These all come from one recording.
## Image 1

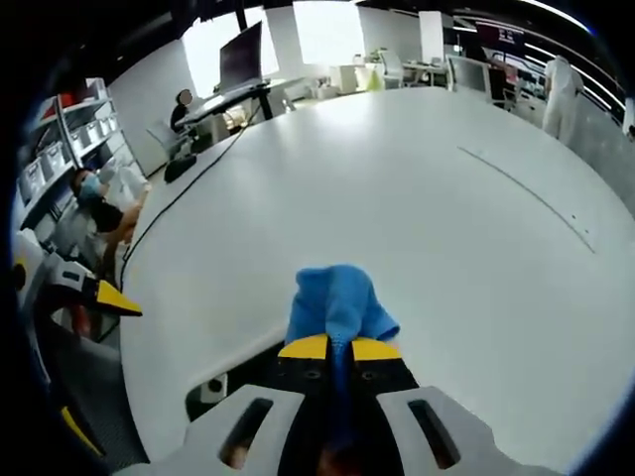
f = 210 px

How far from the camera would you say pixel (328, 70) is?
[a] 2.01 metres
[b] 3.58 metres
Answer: [b] 3.58 metres
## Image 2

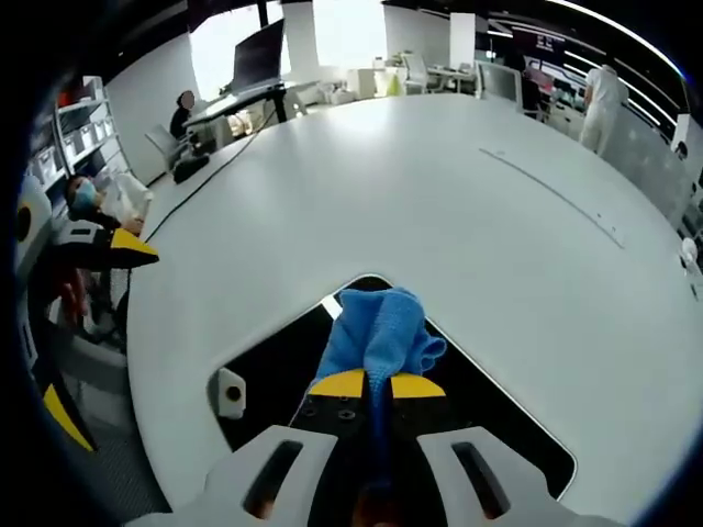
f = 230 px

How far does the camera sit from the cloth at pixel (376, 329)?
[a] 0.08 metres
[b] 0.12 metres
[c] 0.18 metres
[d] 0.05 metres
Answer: [b] 0.12 metres
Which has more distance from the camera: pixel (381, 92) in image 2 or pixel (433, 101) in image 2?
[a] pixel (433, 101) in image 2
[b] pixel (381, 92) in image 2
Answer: [b] pixel (381, 92) in image 2
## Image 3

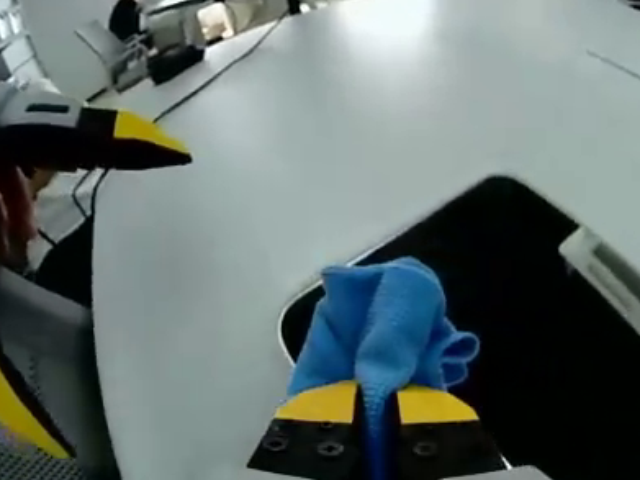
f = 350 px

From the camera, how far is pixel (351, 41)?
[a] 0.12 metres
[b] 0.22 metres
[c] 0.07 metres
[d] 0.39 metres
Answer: [d] 0.39 metres
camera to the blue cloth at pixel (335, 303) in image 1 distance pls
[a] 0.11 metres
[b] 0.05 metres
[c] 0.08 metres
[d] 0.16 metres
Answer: [a] 0.11 metres
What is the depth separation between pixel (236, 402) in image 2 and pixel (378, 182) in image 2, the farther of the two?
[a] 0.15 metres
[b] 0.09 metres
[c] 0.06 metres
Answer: [a] 0.15 metres
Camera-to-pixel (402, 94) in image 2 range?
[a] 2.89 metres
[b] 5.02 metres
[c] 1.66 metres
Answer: [a] 2.89 metres
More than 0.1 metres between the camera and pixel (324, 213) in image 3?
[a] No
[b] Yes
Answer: [b] Yes
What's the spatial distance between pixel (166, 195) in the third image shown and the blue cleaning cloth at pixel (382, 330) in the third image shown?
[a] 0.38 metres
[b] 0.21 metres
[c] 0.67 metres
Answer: [b] 0.21 metres
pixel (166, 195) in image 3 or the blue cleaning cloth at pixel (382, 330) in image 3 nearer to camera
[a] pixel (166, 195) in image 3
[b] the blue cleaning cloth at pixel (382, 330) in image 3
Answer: [b] the blue cleaning cloth at pixel (382, 330) in image 3
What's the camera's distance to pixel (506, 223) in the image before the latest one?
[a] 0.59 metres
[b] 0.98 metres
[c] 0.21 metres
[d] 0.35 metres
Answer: [c] 0.21 metres
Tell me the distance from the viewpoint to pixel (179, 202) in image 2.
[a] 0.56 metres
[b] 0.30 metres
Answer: [b] 0.30 metres
